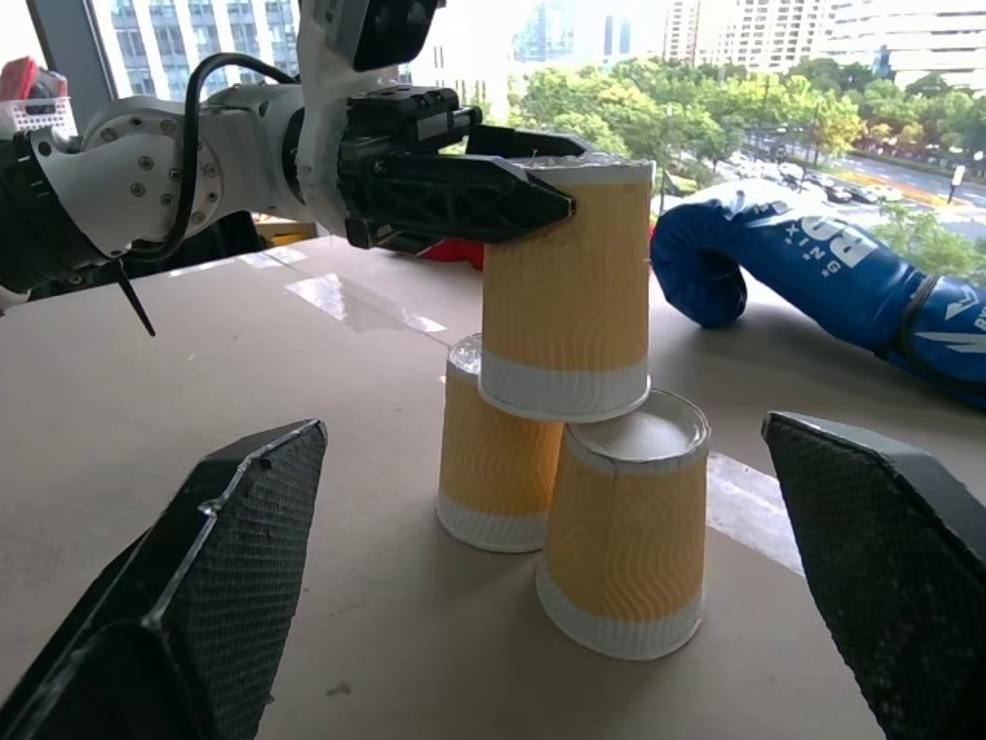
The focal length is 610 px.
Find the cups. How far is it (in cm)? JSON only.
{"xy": [624, 523], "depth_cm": 21.7}
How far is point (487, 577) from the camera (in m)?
0.265
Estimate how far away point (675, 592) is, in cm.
22.4
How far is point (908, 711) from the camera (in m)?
0.067
